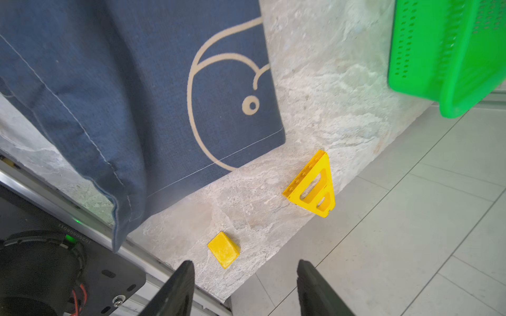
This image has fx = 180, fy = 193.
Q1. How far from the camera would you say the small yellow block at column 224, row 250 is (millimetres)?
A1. approximately 264 millimeters

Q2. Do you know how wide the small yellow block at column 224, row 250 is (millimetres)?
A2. approximately 44 millimeters

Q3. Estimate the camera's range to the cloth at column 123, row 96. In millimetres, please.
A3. approximately 137 millimeters

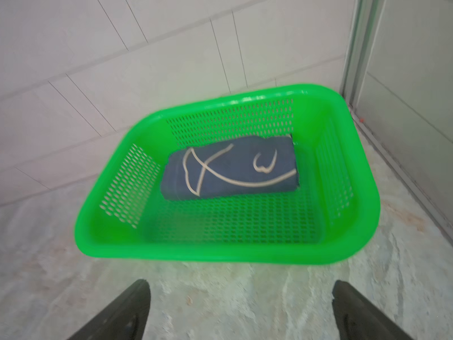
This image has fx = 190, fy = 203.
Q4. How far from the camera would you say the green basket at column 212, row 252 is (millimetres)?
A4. approximately 201 millimeters

